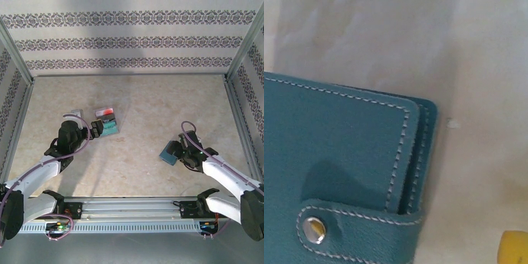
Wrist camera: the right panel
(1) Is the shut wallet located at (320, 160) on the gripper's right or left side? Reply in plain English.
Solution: Should be left.
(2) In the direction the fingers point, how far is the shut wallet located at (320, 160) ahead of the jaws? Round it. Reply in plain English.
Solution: 3 cm forward.
